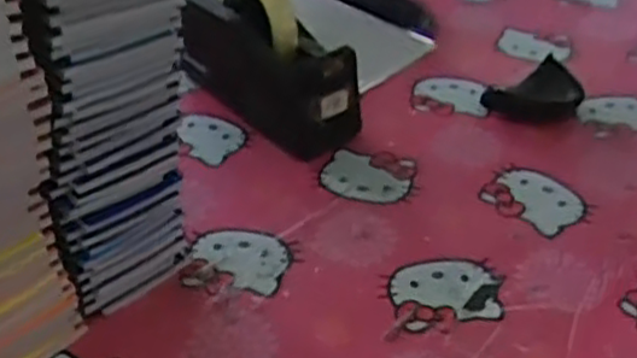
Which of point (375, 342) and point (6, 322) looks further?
point (375, 342)

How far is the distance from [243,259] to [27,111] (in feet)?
0.77

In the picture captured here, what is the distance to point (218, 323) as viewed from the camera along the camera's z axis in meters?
0.58

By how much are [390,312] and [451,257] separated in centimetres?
8.0

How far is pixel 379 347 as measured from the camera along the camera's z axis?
570mm

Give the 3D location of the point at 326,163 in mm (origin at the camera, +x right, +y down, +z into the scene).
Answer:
(7, -14, 721)

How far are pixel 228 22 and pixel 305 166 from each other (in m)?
0.16

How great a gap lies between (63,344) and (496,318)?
1.021ft

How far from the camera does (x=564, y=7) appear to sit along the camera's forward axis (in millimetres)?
996

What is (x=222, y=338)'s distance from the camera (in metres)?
0.56

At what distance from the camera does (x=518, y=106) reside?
2.558 feet

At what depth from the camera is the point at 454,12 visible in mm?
949

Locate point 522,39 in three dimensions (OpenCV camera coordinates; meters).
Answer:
(0.219, -0.150, 0.891)

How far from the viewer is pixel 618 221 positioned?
2.244 feet

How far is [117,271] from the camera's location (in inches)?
22.08

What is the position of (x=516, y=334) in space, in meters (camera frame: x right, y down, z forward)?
(0.141, 0.111, 0.586)

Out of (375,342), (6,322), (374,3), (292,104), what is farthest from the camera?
(374,3)

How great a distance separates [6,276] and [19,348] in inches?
2.24

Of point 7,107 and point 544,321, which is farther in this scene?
point 544,321

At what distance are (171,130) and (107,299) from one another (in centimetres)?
13.0

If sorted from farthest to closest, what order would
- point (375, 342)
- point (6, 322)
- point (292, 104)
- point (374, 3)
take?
1. point (374, 3)
2. point (292, 104)
3. point (375, 342)
4. point (6, 322)

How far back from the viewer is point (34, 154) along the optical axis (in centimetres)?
45.9
